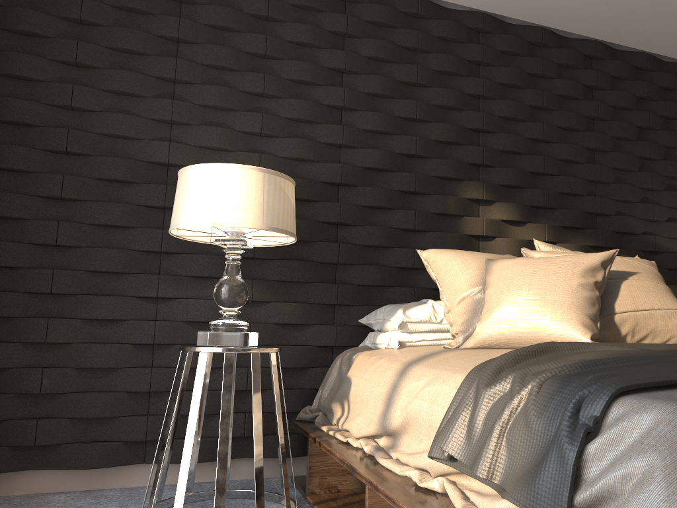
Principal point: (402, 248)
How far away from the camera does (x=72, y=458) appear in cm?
232

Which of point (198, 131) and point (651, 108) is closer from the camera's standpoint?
point (198, 131)

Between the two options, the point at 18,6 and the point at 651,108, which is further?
the point at 651,108

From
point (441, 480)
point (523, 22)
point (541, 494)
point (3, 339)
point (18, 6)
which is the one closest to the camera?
point (541, 494)

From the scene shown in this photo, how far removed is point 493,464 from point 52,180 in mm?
2165

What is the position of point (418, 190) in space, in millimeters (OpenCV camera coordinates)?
(82, -302, 3031)

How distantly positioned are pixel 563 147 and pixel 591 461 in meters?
2.68

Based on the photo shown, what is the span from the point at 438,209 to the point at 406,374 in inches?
51.7

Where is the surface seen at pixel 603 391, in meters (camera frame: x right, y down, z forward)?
(0.36, 0.26, 1.05)

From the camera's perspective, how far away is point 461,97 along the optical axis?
321 centimetres

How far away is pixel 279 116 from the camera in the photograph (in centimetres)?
283

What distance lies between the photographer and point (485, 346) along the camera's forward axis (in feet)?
6.78

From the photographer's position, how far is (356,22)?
303cm

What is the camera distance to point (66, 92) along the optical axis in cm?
248

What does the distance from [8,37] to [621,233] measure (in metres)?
3.28

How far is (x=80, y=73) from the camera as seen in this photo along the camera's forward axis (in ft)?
8.36

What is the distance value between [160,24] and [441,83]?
4.70ft

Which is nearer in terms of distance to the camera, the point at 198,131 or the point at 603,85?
the point at 198,131

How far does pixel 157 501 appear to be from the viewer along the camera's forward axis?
2.12m

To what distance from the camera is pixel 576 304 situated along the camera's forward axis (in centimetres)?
195

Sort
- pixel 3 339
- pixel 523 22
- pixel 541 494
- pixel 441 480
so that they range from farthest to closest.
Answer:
pixel 523 22 → pixel 3 339 → pixel 441 480 → pixel 541 494

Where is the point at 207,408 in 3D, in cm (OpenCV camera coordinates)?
(-85, 70, 252)

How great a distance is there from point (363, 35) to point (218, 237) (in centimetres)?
137
